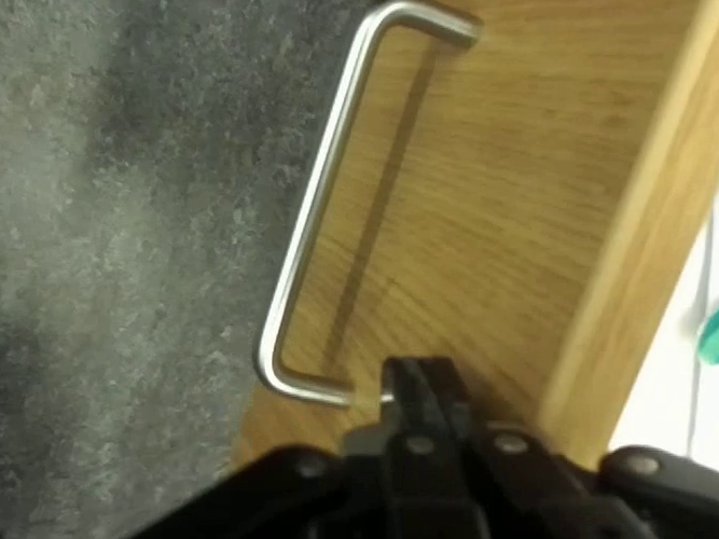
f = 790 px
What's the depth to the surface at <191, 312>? 986 millimeters.
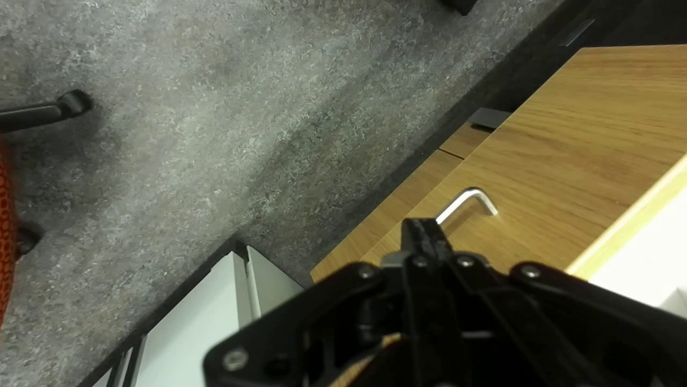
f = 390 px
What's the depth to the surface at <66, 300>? 966 millimeters.
